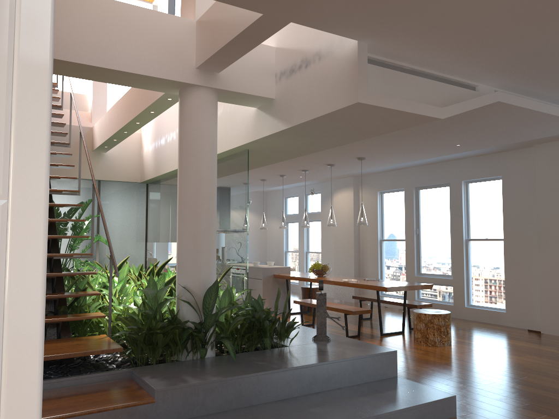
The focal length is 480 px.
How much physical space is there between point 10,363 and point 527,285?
792 cm

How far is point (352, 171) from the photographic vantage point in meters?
8.42

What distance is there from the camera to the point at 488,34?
3.31 metres

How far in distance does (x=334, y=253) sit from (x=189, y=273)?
288 inches

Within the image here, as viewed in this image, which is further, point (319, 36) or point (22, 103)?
point (319, 36)

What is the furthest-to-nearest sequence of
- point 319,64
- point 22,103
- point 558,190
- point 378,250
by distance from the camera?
point 378,250
point 558,190
point 319,64
point 22,103

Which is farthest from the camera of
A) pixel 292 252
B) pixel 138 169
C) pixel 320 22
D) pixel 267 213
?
pixel 267 213

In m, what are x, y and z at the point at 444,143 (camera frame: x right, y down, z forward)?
(2.06, -0.83, 6.05)

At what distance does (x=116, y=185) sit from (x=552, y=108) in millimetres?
6199

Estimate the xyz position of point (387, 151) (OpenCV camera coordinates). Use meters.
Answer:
(1.48, -0.79, 6.64)

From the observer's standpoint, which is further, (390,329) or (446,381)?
(390,329)

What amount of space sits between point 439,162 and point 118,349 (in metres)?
6.81

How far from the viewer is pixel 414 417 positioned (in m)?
3.37

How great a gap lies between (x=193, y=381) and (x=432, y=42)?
286 cm

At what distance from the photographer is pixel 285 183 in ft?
33.6

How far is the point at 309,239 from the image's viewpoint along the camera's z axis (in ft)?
40.0

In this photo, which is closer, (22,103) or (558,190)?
(22,103)

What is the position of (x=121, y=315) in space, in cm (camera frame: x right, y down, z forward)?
(-142, 95, 434)

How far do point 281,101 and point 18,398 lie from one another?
401 centimetres

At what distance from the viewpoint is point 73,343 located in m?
3.61

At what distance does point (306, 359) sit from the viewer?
150 inches

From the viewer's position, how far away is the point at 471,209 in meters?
8.21

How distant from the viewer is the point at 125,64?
366 cm
